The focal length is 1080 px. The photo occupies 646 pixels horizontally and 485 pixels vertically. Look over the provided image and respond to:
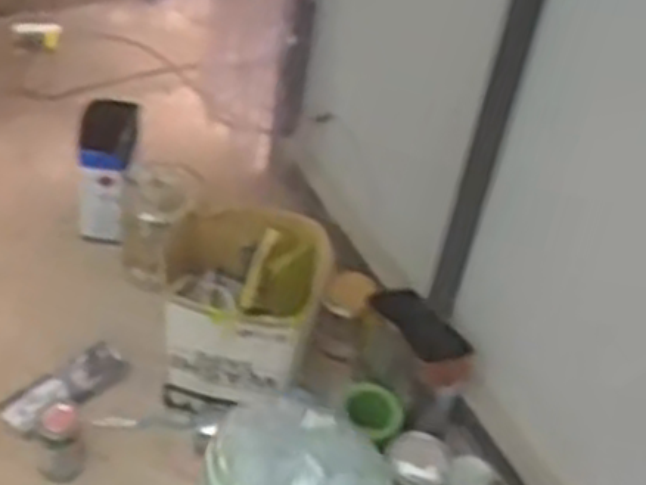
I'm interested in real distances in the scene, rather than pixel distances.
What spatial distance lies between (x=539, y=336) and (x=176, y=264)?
630 millimetres

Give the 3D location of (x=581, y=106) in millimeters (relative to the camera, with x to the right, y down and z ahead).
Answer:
(302, -160, 1270)

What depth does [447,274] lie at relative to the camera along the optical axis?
5.761 feet

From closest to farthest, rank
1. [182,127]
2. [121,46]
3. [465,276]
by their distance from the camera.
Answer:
[465,276] → [182,127] → [121,46]

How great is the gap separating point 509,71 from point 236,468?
0.966 m

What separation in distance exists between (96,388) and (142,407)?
89 millimetres

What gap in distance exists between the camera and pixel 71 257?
213.2 cm

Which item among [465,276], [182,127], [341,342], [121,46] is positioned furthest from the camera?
[121,46]

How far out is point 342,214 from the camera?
83.39 inches

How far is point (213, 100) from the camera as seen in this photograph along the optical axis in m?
2.508

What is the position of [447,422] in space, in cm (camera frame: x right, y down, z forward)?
(21.3, 30.9, 190.0)

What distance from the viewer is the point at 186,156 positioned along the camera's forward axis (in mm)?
2474

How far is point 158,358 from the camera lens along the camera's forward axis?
2.035 meters

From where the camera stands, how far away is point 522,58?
4.213 ft

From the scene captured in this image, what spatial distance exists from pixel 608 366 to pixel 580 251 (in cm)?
20.4

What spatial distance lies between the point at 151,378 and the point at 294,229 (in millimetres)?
373

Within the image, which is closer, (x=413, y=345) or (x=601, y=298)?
(x=601, y=298)

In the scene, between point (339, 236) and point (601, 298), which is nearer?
point (601, 298)

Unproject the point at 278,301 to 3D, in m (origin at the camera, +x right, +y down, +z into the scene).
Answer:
(-0.079, 0.101, 1.879)

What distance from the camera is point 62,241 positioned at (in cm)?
216.8

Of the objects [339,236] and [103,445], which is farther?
[339,236]

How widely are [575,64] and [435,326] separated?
29.04 inches

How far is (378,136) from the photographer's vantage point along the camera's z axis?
1.611 m
